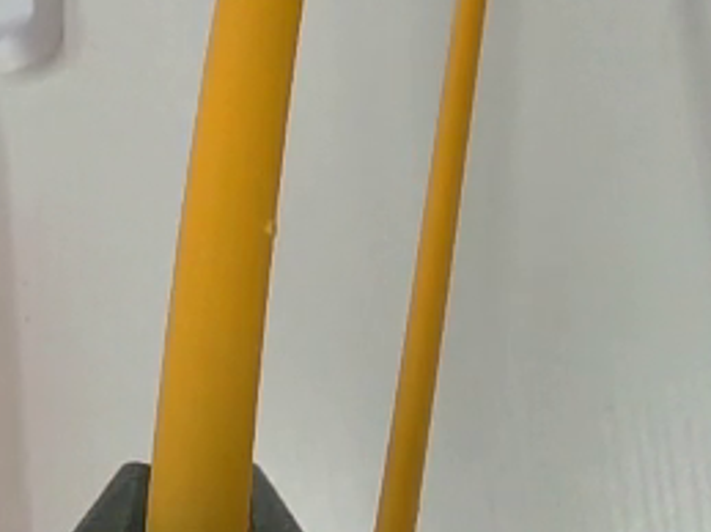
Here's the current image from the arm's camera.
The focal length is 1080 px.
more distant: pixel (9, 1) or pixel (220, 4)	Pixel (9, 1).
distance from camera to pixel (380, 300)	38cm.
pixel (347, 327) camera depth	39cm.
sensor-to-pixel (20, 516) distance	44cm.
